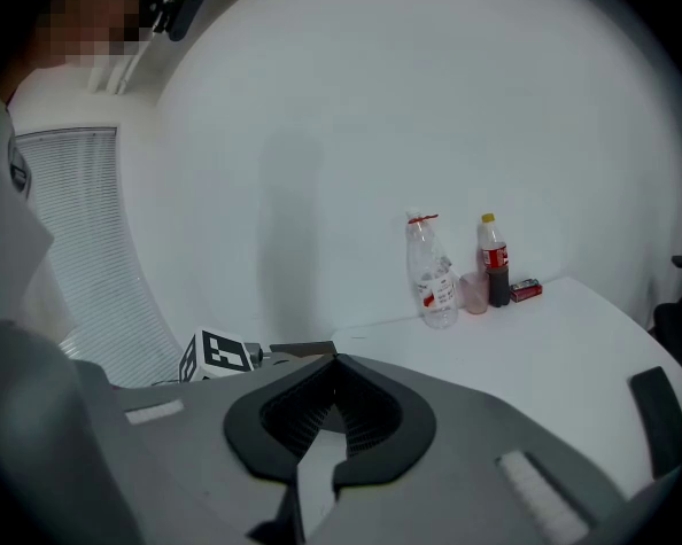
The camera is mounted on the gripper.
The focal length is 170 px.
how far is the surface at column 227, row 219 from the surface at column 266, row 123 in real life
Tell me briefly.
~13.1 in
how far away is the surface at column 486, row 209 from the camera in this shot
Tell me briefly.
It's roughly 12.9 in from the lens.
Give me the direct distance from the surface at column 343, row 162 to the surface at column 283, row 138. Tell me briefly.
About 7.7 in.
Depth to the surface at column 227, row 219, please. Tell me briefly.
20.6 in, roughly.
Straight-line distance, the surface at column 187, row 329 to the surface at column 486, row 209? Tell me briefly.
The distance is about 46.4 in.
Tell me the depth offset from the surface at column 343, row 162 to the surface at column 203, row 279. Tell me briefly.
Just about 9.9 in.
